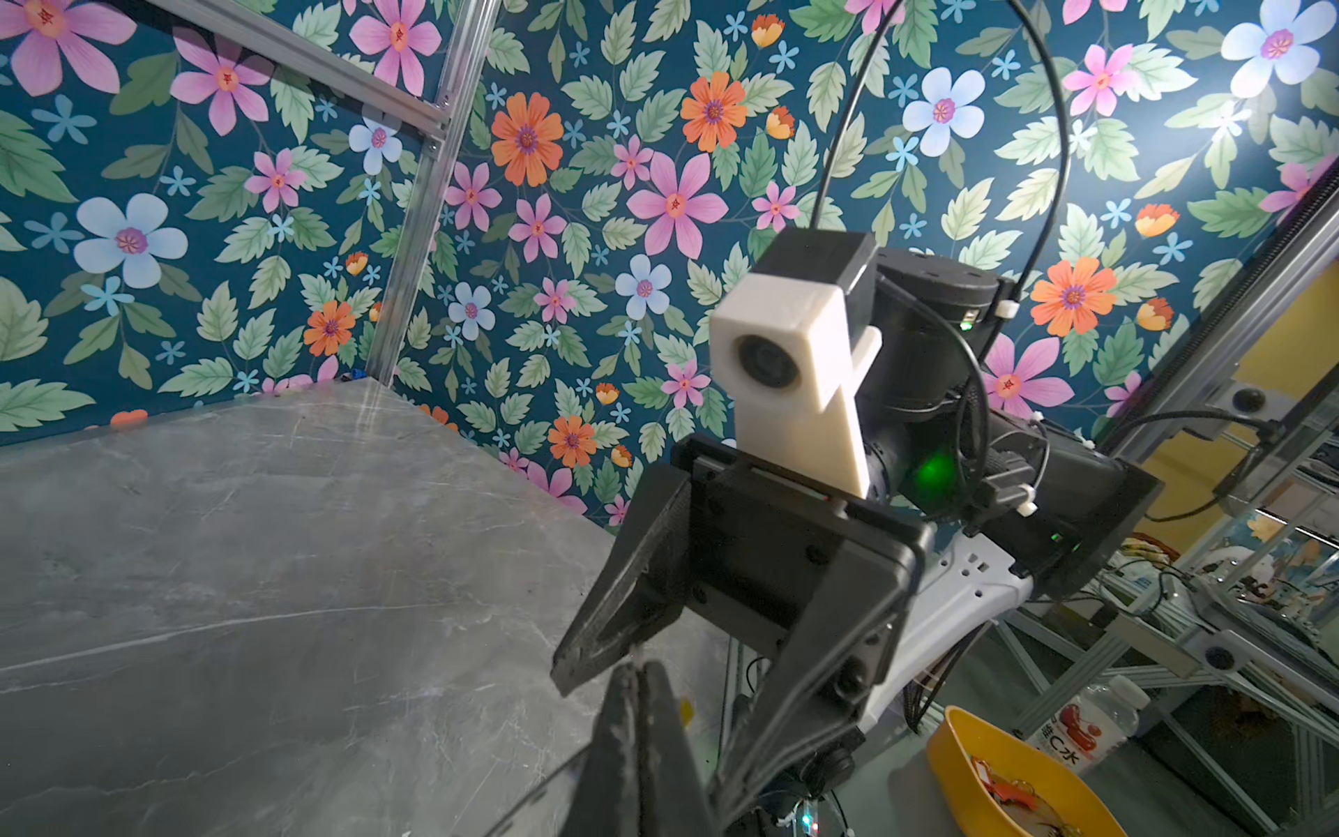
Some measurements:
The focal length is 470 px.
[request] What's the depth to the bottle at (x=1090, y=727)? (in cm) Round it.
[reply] Close to 68 cm.
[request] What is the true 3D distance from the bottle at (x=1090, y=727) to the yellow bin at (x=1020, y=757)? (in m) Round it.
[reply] Roughly 0.12 m in a straight line.
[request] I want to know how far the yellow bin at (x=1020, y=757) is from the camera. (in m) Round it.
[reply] Depth: 0.66 m.
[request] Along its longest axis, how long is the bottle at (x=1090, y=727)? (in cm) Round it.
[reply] Probably 15 cm.
